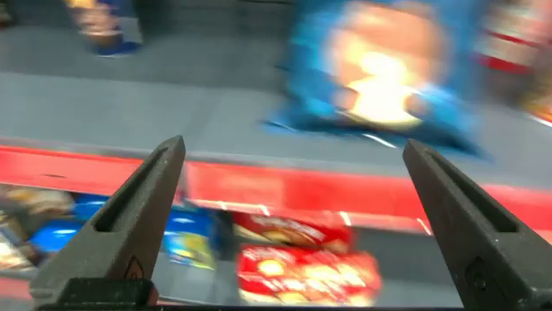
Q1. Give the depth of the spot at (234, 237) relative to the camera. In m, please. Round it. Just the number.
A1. 0.64

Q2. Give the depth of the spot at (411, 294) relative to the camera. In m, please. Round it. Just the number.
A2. 0.55

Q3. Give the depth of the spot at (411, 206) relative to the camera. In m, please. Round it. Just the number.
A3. 0.25

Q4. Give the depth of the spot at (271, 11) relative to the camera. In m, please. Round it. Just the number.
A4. 0.48

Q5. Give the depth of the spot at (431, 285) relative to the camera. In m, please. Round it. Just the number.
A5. 0.55

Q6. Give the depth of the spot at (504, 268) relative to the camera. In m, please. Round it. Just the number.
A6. 0.07

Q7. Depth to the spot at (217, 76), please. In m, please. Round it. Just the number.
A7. 0.37

